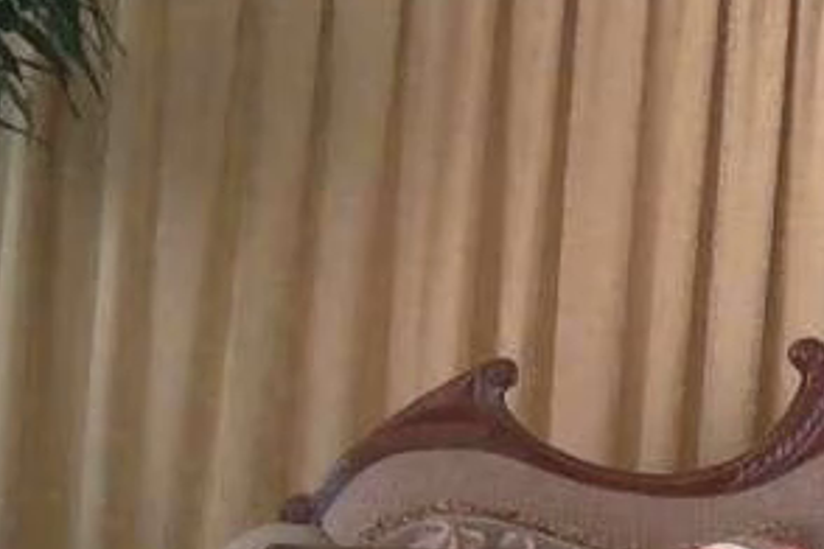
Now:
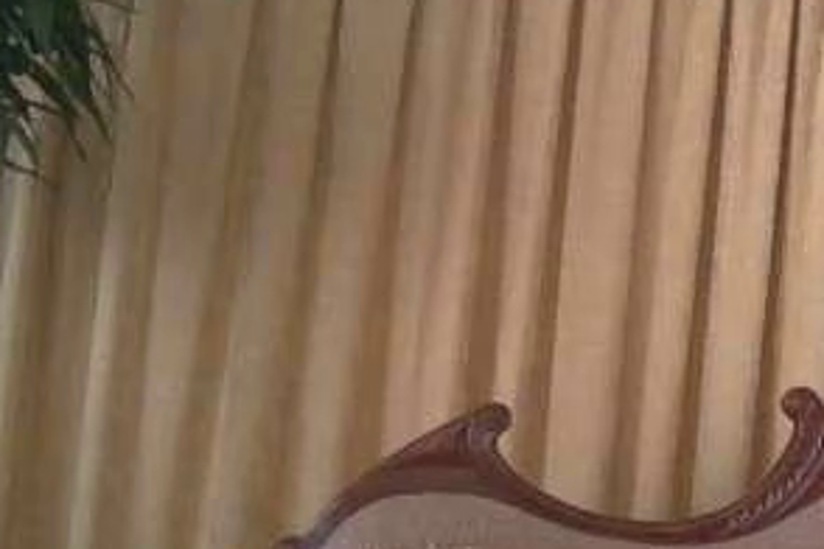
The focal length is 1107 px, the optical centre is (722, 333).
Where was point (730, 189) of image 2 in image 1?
[732, 138]
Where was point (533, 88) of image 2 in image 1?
[532, 37]
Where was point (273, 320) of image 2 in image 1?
[274, 277]
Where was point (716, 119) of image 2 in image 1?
[717, 66]
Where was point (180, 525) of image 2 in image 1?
[188, 483]
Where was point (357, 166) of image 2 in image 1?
[355, 120]
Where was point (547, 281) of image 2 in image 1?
[550, 234]
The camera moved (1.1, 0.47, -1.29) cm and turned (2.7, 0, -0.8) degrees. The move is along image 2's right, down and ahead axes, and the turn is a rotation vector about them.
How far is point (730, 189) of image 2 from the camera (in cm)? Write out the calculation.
In image 1: (732, 138)
Lens distortion: small
With the camera's turn undone = (732, 138) rotated by (-2.7, 0, 0.8) degrees = (734, 192)
Shift in x = 734 - 730 = 4 px, too small to triangulate
Estimated depth ≈ 253.1 cm
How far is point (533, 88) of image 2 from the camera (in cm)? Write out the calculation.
In image 1: (532, 37)
Lens distortion: small
With the camera's turn undone = (532, 37) rotated by (-2.7, 0, 0.8) degrees = (538, 90)
Shift in x = 538 - 533 = 5 px, too small to triangulate
Estimated depth ≈ 248.8 cm
